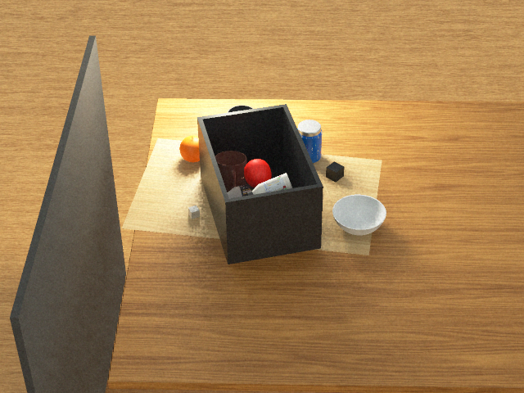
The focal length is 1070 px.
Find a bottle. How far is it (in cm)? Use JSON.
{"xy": [273, 185], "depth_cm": 282.8}
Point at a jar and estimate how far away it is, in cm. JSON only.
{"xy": [311, 137], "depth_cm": 314.6}
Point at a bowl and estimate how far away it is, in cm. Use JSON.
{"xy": [359, 214], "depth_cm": 302.4}
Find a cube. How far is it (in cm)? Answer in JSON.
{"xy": [335, 171], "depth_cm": 312.3}
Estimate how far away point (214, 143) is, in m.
3.083
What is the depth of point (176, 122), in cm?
337.8
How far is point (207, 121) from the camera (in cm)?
302.7
